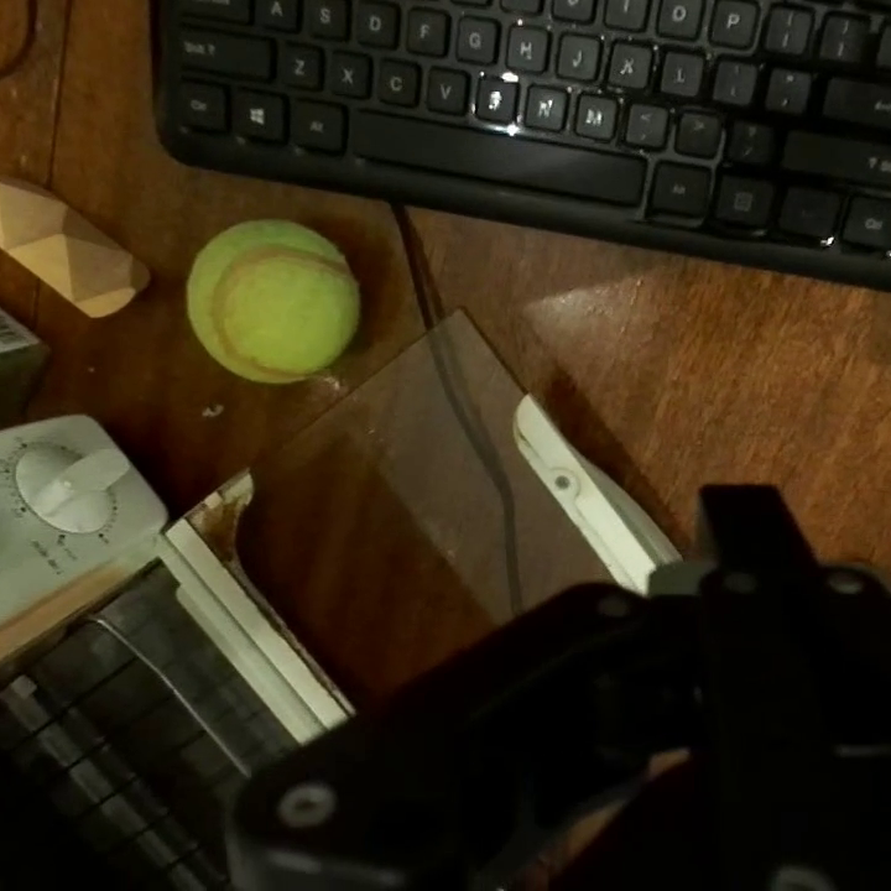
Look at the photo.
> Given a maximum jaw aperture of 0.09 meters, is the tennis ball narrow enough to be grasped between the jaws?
Yep
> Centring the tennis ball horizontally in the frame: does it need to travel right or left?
Right
